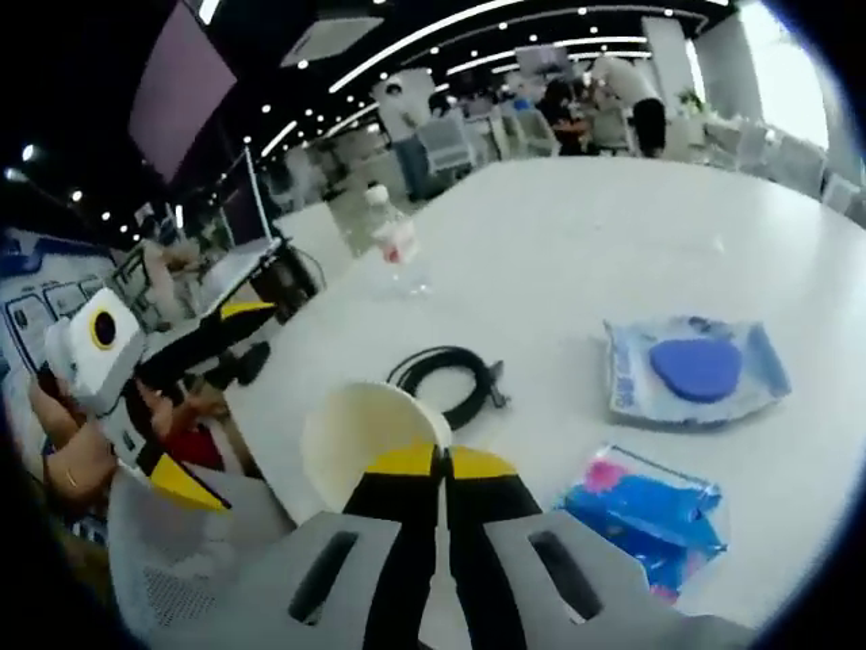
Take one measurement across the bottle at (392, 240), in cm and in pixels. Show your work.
Actual size ≈ 5.7 cm
Opposite edges: (378, 247), (414, 232)
Size in the image = √((414 − 378)² + (247 − 232)²) = 39 px
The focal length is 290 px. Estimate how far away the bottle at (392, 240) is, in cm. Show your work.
Distance = focal length × actual size / size in the image = 290 × 5.7 / 39 = 42.4 cm
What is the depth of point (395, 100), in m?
2.707
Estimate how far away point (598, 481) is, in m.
0.164
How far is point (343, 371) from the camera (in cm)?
37.7
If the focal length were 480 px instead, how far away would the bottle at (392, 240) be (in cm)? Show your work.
Distance = focal length × actual size / size in the image = 480 × 5.7 / 39 = 70.2 cm
